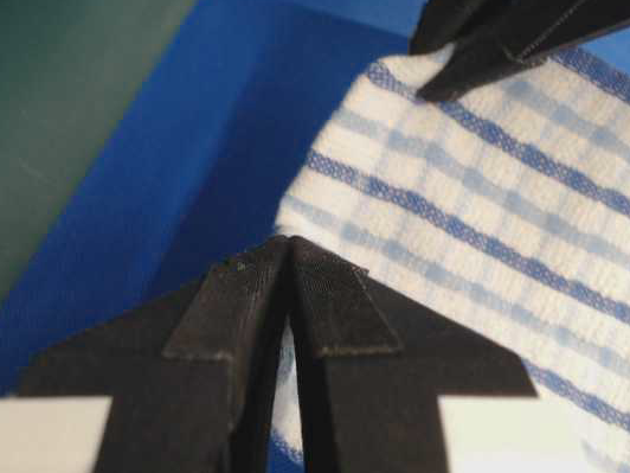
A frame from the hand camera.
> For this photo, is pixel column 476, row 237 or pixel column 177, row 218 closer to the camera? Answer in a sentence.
Pixel column 476, row 237 is nearer.
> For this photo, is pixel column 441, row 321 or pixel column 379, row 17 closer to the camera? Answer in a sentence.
Pixel column 441, row 321 is nearer.
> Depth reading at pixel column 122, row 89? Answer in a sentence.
It's about 10.3 inches away.
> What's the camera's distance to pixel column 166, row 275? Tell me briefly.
Roughly 9.2 inches.
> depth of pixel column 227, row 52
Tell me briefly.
Close to 10.4 inches.
